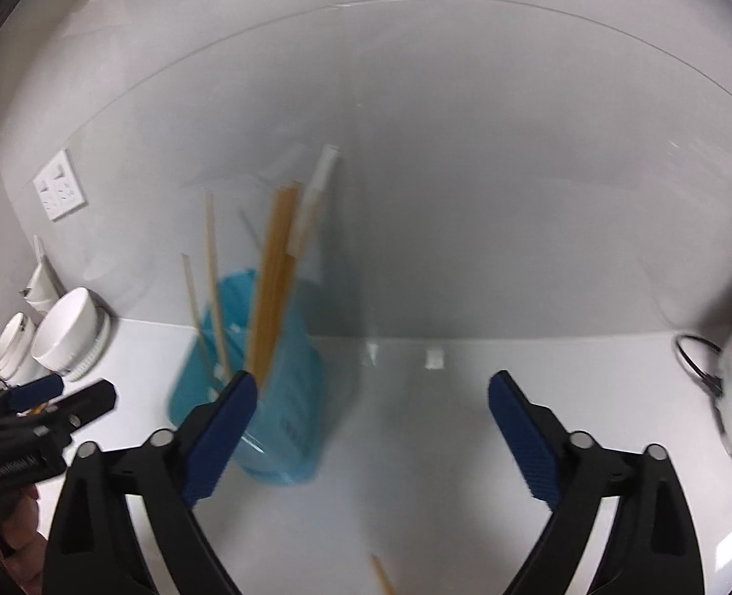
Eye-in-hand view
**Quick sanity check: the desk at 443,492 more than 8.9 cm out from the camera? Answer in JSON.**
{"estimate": true}

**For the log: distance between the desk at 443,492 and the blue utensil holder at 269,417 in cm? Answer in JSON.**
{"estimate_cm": 16.4}

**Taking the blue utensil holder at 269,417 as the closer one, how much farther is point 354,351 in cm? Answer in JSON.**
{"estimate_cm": 16.8}

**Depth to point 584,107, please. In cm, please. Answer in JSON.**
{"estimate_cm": 14.7}

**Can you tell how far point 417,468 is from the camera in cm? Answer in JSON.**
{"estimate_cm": 24.3}

